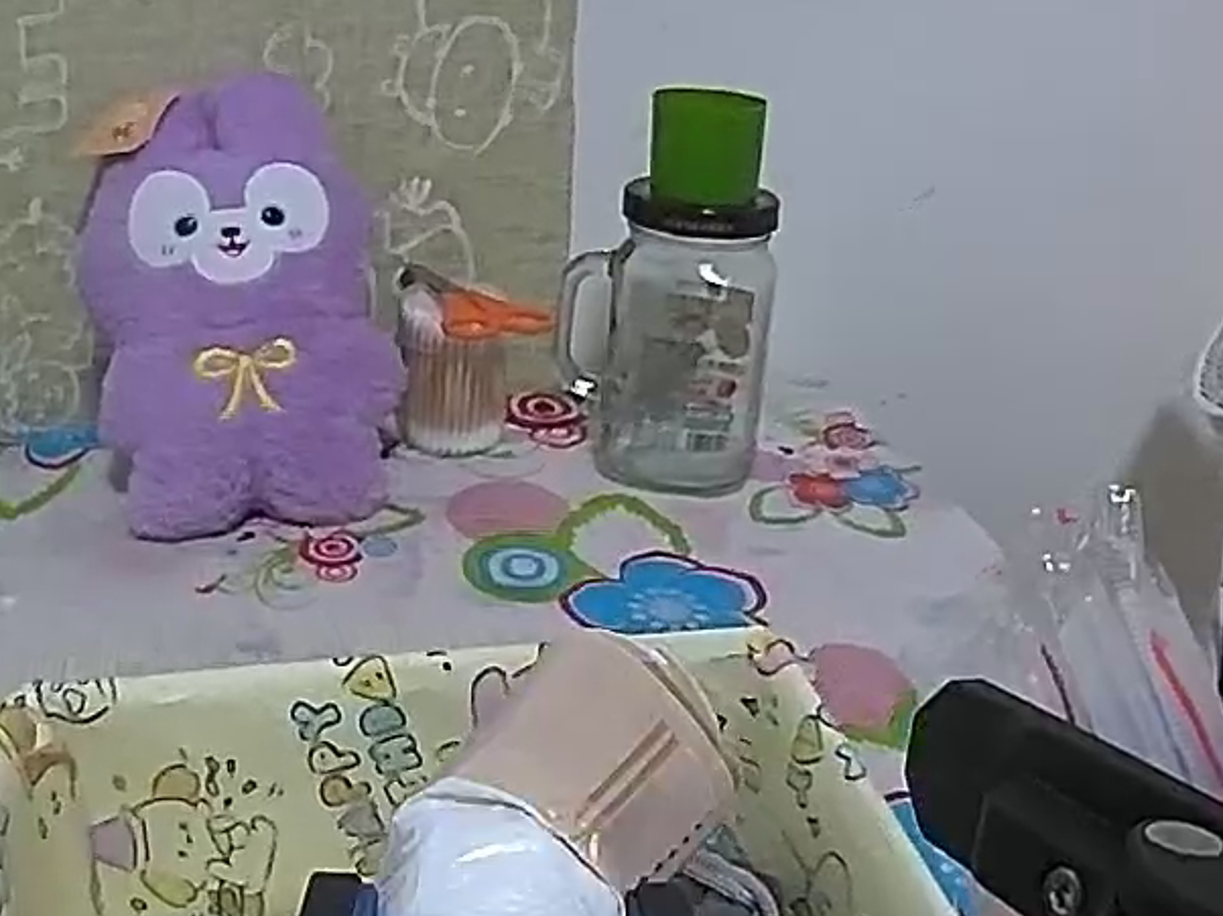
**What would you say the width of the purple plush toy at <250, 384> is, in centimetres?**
12.3 centimetres

